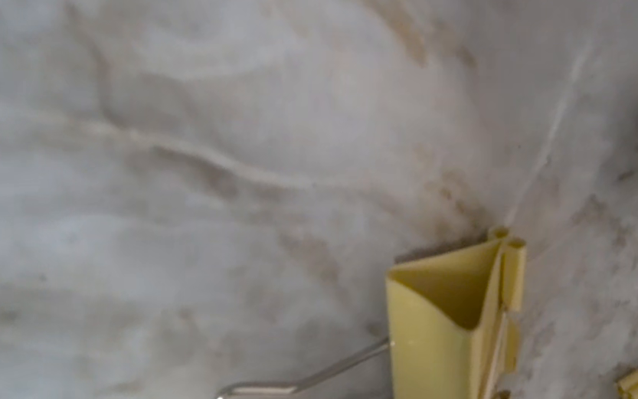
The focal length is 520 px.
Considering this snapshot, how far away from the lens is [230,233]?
0.079 meters

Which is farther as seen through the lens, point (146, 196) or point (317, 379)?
point (317, 379)

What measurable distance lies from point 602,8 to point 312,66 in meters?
0.050

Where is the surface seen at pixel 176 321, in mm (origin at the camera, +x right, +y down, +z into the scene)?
(-20, 17, 82)

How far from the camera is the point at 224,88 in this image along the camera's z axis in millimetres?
71

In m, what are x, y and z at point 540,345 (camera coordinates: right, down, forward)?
(0.052, 0.032, 0.111)

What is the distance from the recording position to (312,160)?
3.07 inches

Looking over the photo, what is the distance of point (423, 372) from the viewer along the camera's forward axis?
0.086 metres

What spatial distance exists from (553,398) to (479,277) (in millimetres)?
63

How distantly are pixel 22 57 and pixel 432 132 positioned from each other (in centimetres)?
5.1

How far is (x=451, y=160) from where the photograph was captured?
84 millimetres

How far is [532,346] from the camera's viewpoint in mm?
111

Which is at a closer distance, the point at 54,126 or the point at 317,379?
the point at 54,126

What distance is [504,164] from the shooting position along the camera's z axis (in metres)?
0.088

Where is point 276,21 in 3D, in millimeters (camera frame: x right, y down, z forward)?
(-4, -20, 69)

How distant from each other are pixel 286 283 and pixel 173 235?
1.8 centimetres

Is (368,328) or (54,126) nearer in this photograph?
(54,126)

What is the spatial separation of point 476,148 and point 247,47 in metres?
0.039

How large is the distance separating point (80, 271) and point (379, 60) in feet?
0.155

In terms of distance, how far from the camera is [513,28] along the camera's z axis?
0.078m

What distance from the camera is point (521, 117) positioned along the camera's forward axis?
85 millimetres
